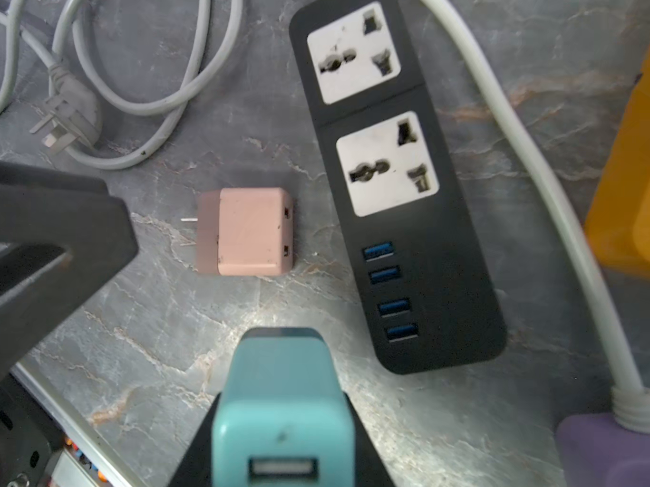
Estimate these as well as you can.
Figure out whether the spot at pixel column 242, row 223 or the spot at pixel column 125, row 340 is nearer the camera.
the spot at pixel column 242, row 223
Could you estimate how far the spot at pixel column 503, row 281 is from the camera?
15.9 centimeters
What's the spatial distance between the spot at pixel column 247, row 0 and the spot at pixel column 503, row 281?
20.2 centimeters
